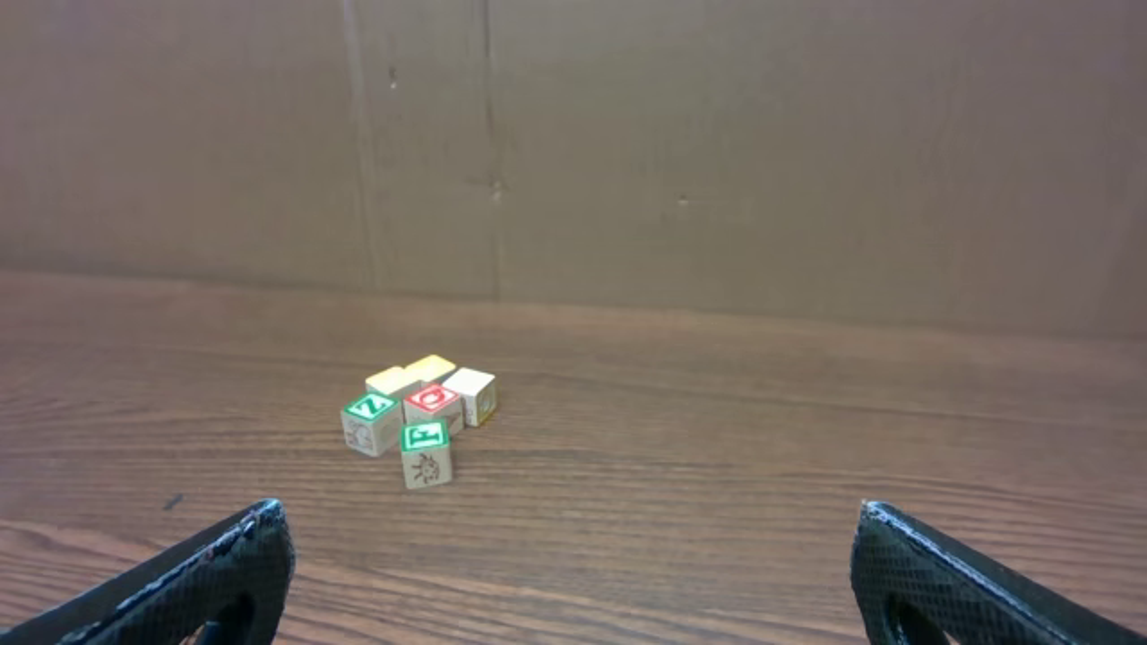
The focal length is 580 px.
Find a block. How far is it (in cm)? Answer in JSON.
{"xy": [468, 382], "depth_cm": 43.3}
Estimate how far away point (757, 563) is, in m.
0.318
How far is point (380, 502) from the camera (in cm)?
36.1
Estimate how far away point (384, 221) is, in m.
0.636
